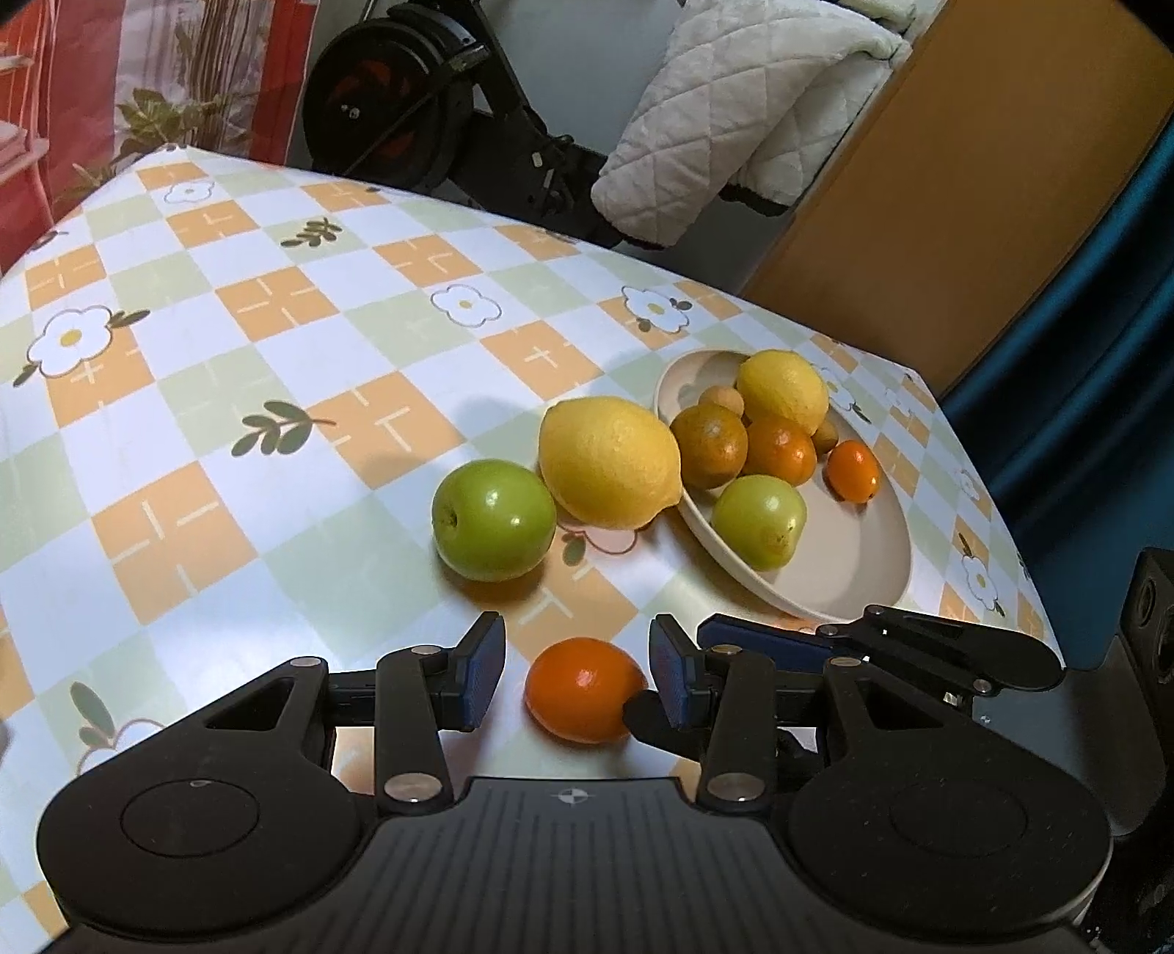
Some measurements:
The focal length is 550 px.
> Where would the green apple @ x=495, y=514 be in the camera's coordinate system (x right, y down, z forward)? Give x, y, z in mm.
(-27, 6, 186)
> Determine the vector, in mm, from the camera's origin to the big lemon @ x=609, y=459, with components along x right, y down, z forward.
(14, -15, 214)
